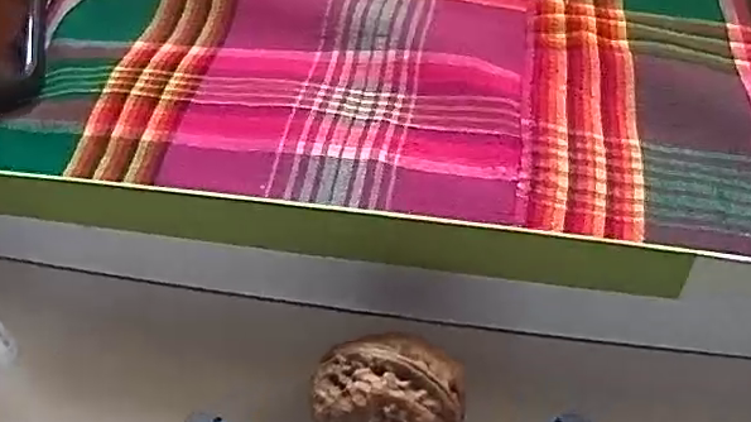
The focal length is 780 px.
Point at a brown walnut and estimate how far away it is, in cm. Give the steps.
Location: (388, 403)
Endpoints: (309, 398), (465, 398)
Apparent size = 465 − 309 = 156 px
True size ≈ 2.8 cm
Depth = focal length × true size / apparent size = 780 × 2.8 / 156 = 14.0 cm
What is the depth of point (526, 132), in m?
0.207
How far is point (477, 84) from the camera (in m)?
0.219
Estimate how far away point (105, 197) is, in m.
0.159
